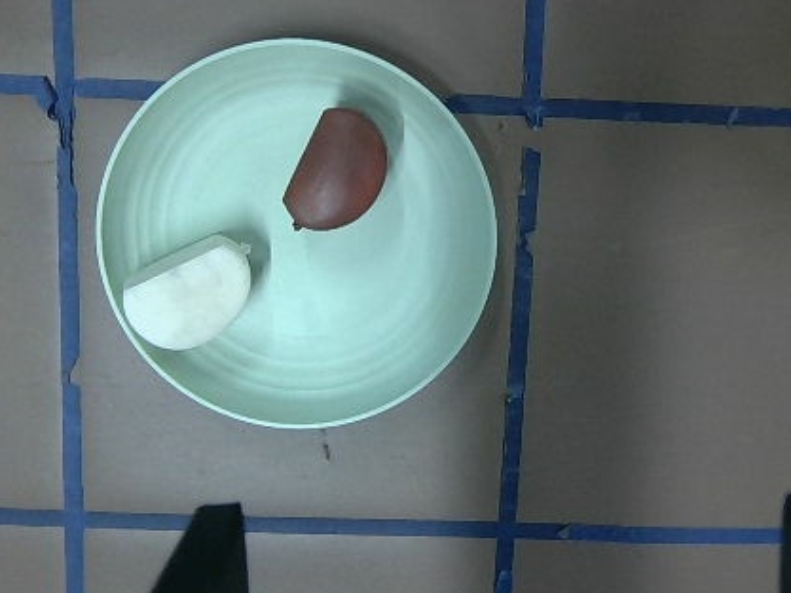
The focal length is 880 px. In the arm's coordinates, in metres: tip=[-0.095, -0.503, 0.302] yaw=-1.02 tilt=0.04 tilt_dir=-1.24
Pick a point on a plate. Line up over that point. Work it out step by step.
Plate: pixel (399, 323)
Going straight down, the gripper lands at: (443, 249)
Offset right in the picture ≈ -0.024 m
Offset up in the picture ≈ -0.041 m
Picture right, in the arm's axes = (cos(yaw), sin(yaw)) = (cos(-1.02), sin(-1.02)) = (0.523, -0.852)
Picture up, in the arm's axes = (-sin(yaw), cos(yaw)) = (0.852, 0.523)
Move = offset right * picture right + offset up * picture up = -0.024 * (0.523, -0.852) + (-0.041) * (0.852, 0.523) = (-0.047, -0.001) m
Target = tip + move = (-0.095, -0.503) + (-0.047, -0.001) = (-0.142, -0.504) m
Distance to move = sqrt((-0.047)^2 + (-0.001)^2) = 0.047 m
Lined up to begin with (within 0.02 m)? 0.047 >= 0.02, so no
